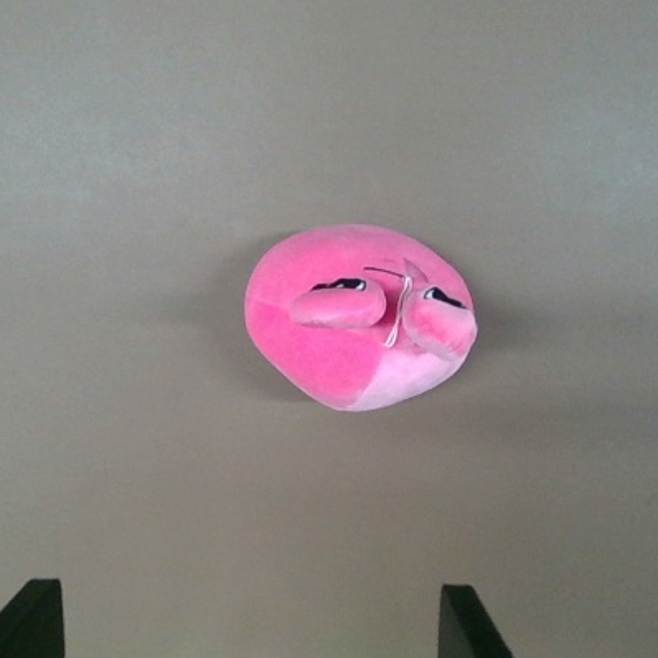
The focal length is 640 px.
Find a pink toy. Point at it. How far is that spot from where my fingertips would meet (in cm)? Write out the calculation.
Where the fingertips would meet: at (251, 624), depth ≈ 16.4 cm
Pink toy: at (358, 310), depth ≈ 39.9 cm
Forward = object depth - fingertip depth = 39.9 - 16.4 = 23.5 cm
Right of the fingertips ≈ 5.2 cm
Down from the fingertips ≈ -10.7 cm
Straight-line distance = sqrt(forward^2 + right^2 + down^2) = sqrt(23.5^2 + 5.2^2 + (-10.7)^2) = 26.3 cm
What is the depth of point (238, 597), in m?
0.65
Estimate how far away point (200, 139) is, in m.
0.54
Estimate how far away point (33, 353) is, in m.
0.59
